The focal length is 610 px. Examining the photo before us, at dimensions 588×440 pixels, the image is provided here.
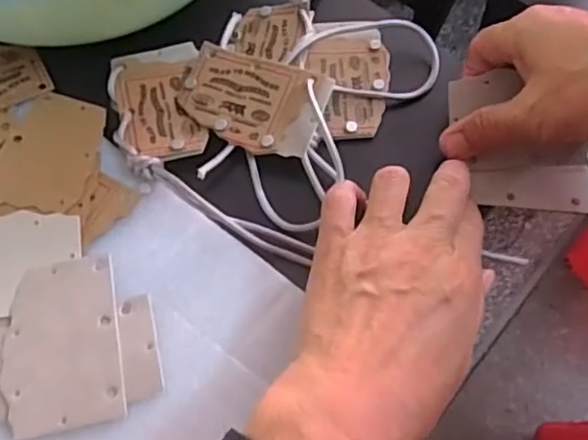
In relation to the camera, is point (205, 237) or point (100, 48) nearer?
point (205, 237)

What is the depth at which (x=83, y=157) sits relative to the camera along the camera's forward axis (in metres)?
0.355

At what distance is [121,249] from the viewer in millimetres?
333

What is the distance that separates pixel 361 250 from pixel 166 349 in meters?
0.114

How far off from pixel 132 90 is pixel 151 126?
0.031 m

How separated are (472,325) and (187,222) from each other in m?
0.162

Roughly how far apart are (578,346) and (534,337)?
0.254ft

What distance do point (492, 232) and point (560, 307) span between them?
18.6 centimetres

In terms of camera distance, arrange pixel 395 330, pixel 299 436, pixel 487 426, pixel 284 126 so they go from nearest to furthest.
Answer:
pixel 299 436 → pixel 395 330 → pixel 284 126 → pixel 487 426

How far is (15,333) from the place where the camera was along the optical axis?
0.316 metres

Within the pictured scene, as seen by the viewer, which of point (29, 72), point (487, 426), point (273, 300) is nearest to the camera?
point (273, 300)

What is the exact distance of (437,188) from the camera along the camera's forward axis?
287 millimetres

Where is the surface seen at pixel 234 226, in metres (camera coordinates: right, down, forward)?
(-0.030, 0.004, 0.330)

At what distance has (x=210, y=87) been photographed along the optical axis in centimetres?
36.8

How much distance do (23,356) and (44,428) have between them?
0.038m

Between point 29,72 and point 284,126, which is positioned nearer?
point 284,126

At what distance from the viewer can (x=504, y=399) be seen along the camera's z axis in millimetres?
982

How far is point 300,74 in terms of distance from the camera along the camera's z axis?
0.358 metres

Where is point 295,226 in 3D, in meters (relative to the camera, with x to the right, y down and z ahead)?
(0.002, 0.004, 0.340)

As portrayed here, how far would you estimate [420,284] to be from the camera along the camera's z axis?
25.9 cm

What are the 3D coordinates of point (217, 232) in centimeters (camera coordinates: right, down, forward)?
(-4.0, 0.8, 33.5)

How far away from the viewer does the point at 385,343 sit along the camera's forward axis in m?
0.241

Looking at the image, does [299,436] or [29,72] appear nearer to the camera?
[299,436]
